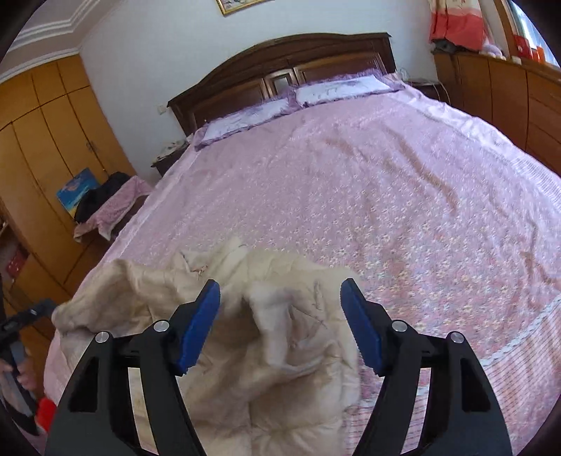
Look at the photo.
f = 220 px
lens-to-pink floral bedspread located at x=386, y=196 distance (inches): 14.1
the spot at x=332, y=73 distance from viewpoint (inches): 53.2
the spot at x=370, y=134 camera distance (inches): 23.7
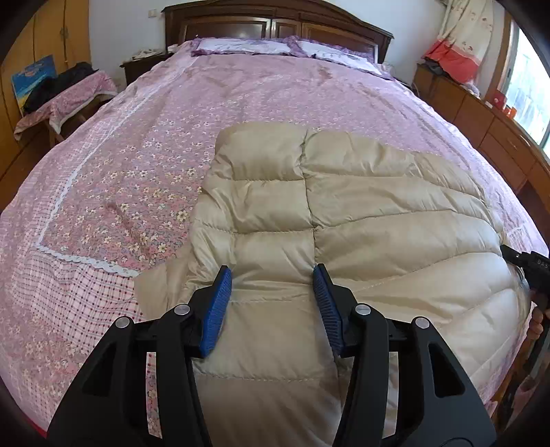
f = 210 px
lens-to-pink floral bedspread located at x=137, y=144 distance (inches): 10.4
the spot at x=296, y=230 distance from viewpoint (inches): 5.2
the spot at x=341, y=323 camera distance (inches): 2.7
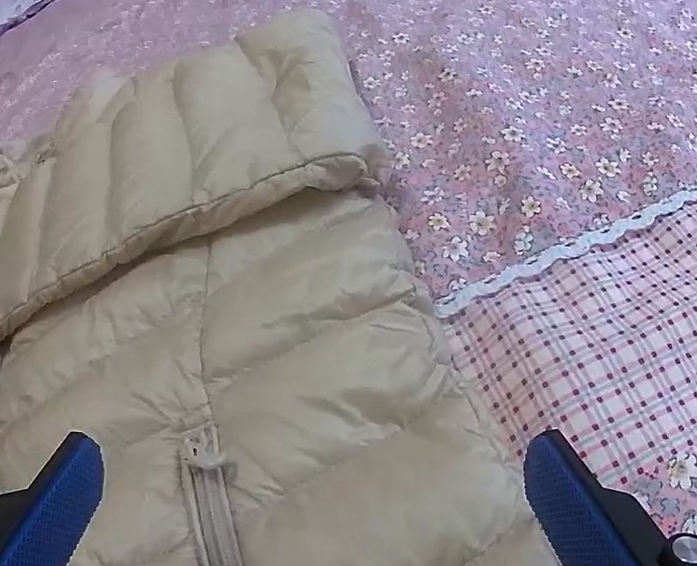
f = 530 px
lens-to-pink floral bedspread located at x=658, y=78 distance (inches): 9.6
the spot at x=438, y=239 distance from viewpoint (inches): 8.2
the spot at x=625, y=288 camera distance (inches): 6.7
